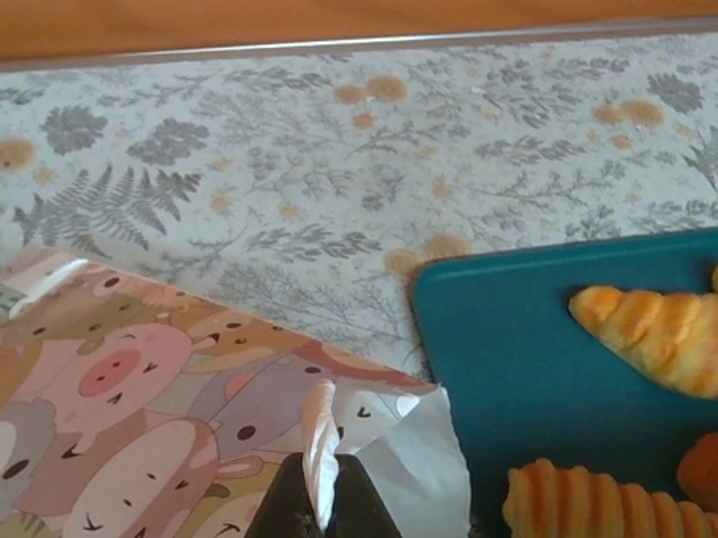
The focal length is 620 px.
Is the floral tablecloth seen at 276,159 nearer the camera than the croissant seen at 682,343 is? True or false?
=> false
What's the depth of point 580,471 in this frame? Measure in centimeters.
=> 38.8
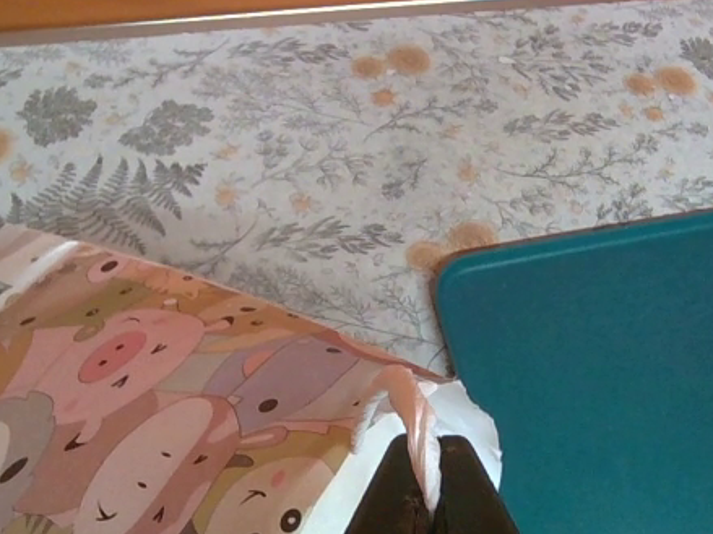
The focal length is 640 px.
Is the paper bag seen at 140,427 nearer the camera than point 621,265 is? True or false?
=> true
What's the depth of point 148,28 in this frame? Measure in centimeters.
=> 58.9
